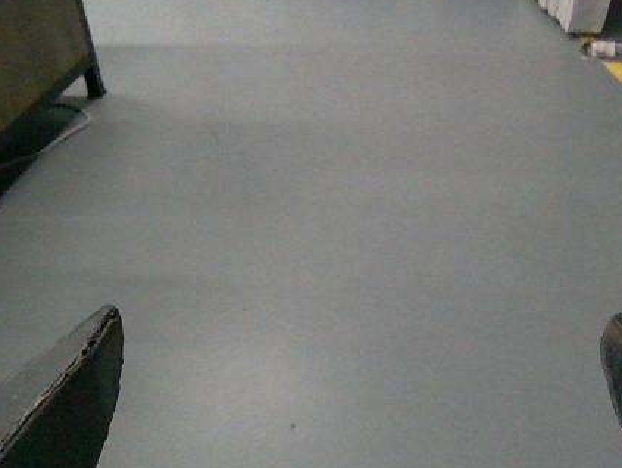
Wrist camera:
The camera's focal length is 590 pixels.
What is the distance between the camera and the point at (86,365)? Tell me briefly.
Depth: 85 millimetres.

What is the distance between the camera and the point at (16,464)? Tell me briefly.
Depth: 71 millimetres.

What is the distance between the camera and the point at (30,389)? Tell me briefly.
Depth: 77 millimetres.

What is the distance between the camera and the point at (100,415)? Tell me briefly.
Depth: 91 millimetres.

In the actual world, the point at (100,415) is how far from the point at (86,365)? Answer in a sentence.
That's roughly 11 millimetres.

